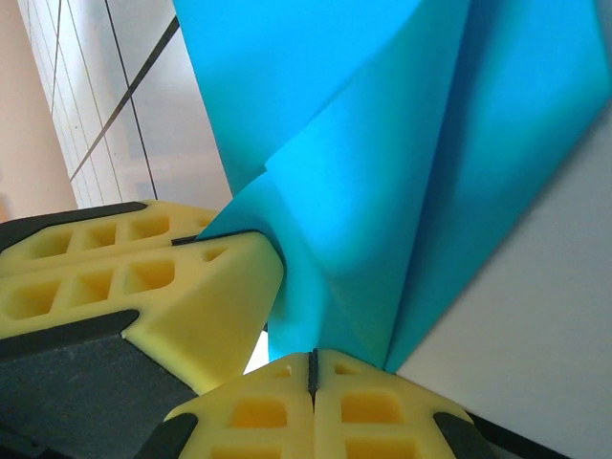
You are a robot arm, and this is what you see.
Ranking pixel (106,380) and pixel (452,24) by depth, the farther comes out as pixel (106,380).
Ranking pixel (32,411) and pixel (113,95) by depth, the farther comes out as pixel (113,95).
Ranking pixel (289,165) and pixel (88,168) by depth, the farther comes out as pixel (88,168).
In camera coordinates, pixel (210,295) has a depth of 0.082 meters.
As the crow flies, pixel (289,165) to pixel (210,295) is 0.033 meters.
